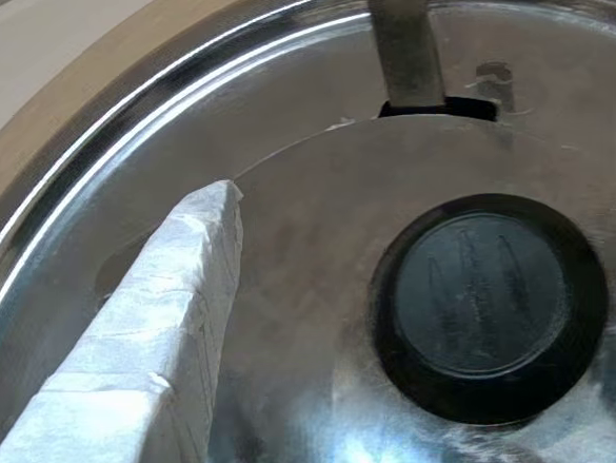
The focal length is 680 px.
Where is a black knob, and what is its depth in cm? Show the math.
Location: (490, 304)
Edges: (489, 194), (489, 425)
Apparent size = 425 - 194 = 231 px
Actual size ≈ 4.3 cm
Depth = focal length * actual size / apparent size = 680 * 4.3 / 231 = 12.7 cm
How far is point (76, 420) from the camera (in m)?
0.075
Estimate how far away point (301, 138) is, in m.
0.181
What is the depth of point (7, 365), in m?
0.175
